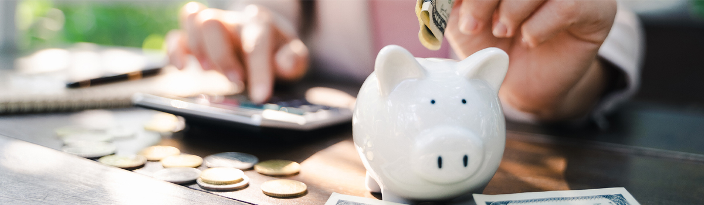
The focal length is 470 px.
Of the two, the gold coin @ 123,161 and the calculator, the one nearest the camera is the gold coin.
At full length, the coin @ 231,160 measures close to 1 inch.
